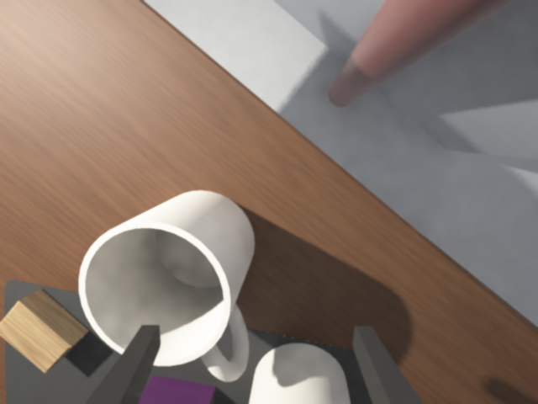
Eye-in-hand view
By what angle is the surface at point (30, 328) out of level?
0°
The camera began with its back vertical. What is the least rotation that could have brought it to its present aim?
77°
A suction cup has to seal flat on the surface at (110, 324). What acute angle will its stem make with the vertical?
90°
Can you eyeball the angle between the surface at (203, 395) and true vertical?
0°
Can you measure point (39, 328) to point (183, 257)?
11.8 cm
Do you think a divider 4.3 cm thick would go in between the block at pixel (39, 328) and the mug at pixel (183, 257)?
yes
